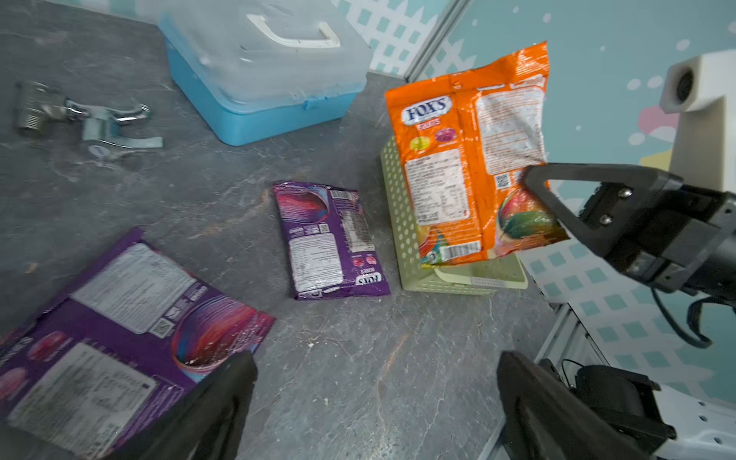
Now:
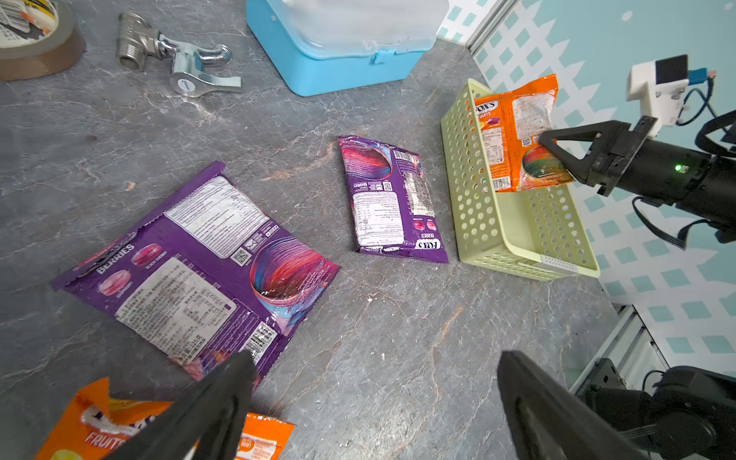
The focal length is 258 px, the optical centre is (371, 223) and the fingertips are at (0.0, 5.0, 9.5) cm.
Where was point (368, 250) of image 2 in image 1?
[306, 296]
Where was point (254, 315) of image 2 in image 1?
[177, 389]
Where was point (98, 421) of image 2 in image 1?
out of view
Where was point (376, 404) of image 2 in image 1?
[319, 454]
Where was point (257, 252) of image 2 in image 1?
[181, 319]
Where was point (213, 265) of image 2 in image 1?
[128, 342]
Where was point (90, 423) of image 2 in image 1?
out of view
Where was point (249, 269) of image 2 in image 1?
[171, 339]
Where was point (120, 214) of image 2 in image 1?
[17, 300]
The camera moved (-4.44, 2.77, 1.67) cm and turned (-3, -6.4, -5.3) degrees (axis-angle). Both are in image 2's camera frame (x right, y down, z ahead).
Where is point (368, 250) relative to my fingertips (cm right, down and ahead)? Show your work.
Same point in image 1: (306, 296)
Lens distortion: small
Without the rotation = (306, 296) rotated by (3, 6.4, 5.3) degrees = (331, 275)
Parallax in x = 331 - 368 = -37 px
Pixels from centre = 331 - 371 = -40 px
Depth = (focal length · move right - pixels from centre · move ahead) / parallax = (258 · (-4.44) - (-40) · 1.67) / (-37) = (-1145.52 - (-66.8)) / (-37) = -1078.72 / (-37) = 29.2 cm
Right of the camera = (x - centre x) · depth / focal length = (368 - 371) · 29.2 / 258 = -0.3 cm
Down from the camera = (y - centre y) · depth / focal length = (250 - 223) · 29.2 / 258 = 3.1 cm
From the fingertips = (right, down, depth) - fingertips = (-0.3, 3.1, 29.2) - (0.0, 5.0, 9.5) = (-0.3, -1.9, 19.7) cm
Is that point where the fingertips would close? no
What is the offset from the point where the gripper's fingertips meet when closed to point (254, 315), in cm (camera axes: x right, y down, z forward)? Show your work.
Same point in image 1: (177, 389)
Lens distortion: small
Without the rotation = (177, 389) rotated by (3, 6.4, 5.3) degrees = (211, 344)
Parallax in x = 211 - 254 = -43 px
Pixels from centre = 211 - 371 = -160 px
Depth = (focal length · move right - pixels from centre · move ahead) / parallax = (258 · (-4.44) - (-160) · 1.67) / (-43) = (-1145.52 - (-267.2)) / (-43) = -878.32 / (-43) = 20.4 cm
Right of the camera ≈ -9.3 cm
Down from the camera ≈ 6.9 cm
From the fingertips = (right, down, depth) - fingertips = (-9.3, 6.9, 20.4) - (0.0, 5.0, 9.5) = (-9.3, 1.9, 10.9) cm
Is that point where the fingertips would close? no
